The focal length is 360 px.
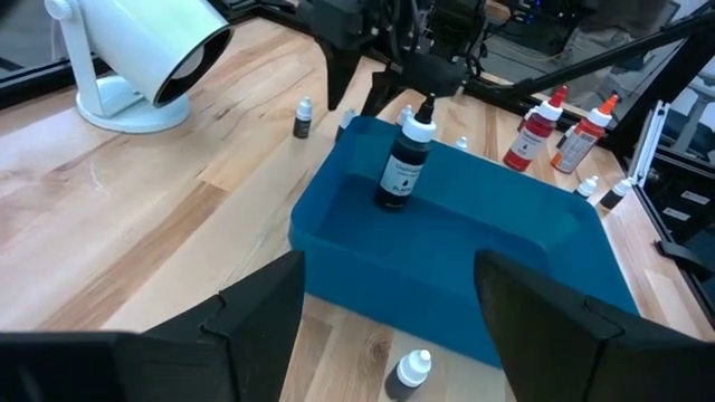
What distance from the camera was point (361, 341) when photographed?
0.860 ft

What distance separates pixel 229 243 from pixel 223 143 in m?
0.14

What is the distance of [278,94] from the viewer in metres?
0.50

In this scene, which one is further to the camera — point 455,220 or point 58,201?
point 455,220

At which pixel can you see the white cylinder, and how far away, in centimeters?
(145,56), 30.3 centimeters

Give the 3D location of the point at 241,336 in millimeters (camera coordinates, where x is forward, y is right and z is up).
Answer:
(64, -21, -23)

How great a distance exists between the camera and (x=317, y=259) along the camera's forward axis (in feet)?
0.81

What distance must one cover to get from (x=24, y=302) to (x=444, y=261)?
12.32 inches

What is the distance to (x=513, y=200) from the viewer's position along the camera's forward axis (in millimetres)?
383

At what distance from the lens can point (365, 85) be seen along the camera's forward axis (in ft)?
1.98

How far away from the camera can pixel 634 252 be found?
44.3cm

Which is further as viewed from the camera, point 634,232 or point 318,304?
point 634,232

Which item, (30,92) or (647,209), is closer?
(30,92)

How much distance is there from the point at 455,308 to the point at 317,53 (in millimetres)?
561

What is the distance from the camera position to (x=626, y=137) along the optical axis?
65.7 cm

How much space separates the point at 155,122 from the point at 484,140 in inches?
17.71

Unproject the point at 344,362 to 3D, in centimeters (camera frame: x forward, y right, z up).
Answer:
(24.8, -1.1, -10.8)

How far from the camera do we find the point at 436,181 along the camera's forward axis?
0.39m
